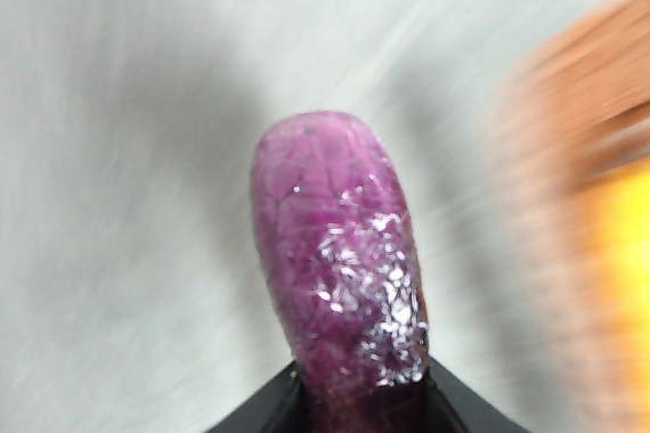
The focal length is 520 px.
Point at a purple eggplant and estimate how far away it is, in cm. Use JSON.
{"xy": [334, 239], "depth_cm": 10.0}
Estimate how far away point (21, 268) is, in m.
0.278
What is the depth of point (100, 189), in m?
0.299
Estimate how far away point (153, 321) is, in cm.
29.2
